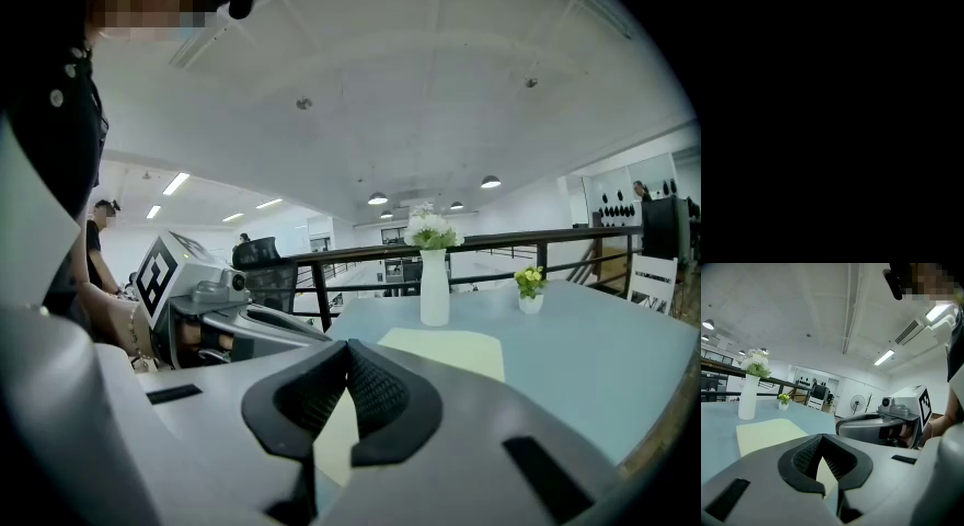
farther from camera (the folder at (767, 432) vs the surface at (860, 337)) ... surface at (860, 337)
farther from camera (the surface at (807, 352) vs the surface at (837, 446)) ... surface at (807, 352)
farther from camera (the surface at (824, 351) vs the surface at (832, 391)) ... surface at (832, 391)
